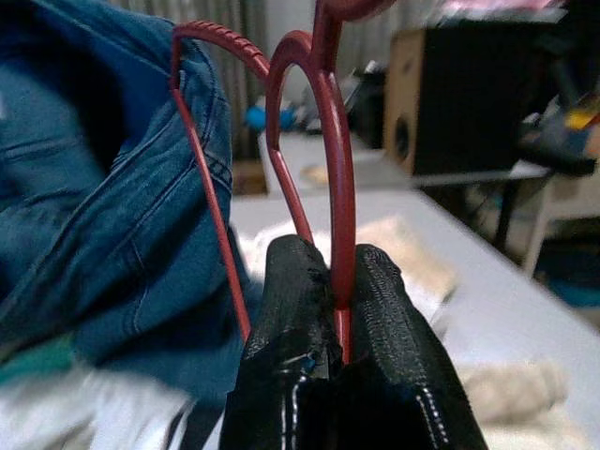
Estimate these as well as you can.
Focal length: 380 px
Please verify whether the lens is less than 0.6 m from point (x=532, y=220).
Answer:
No.
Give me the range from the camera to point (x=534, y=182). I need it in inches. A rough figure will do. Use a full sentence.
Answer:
Point (x=534, y=182) has a depth from the camera of 37 in.
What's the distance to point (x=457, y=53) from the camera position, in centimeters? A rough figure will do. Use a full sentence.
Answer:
Looking through the camera, point (x=457, y=53) is about 83 cm away.
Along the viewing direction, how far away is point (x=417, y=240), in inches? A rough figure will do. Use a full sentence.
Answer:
Looking through the camera, point (x=417, y=240) is about 25 in away.
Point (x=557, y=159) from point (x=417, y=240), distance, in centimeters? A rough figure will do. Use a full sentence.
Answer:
Point (x=557, y=159) and point (x=417, y=240) are 52 cm apart.
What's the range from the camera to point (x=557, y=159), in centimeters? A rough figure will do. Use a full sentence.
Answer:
From the lens, point (x=557, y=159) is about 90 cm away.
